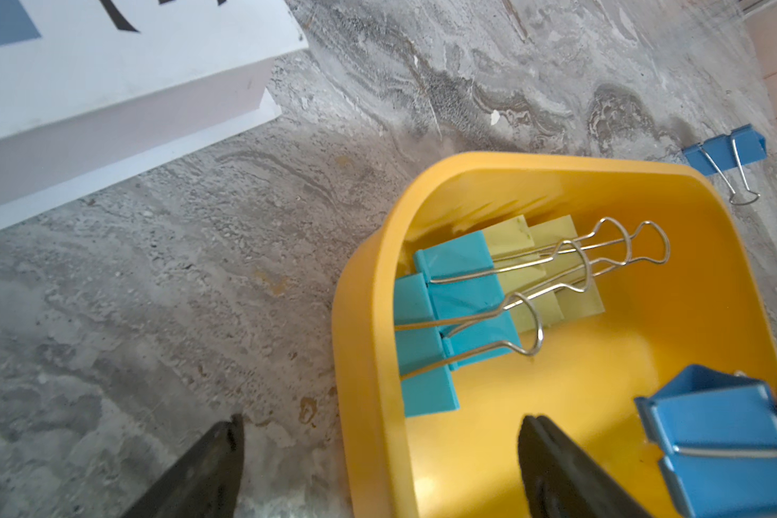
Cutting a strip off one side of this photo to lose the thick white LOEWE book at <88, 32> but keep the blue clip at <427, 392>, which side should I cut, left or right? left
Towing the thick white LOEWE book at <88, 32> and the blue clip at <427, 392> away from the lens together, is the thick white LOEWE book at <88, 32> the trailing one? yes
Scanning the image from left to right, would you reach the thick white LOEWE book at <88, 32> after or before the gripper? before
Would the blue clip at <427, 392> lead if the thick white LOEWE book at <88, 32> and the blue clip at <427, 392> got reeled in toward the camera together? no
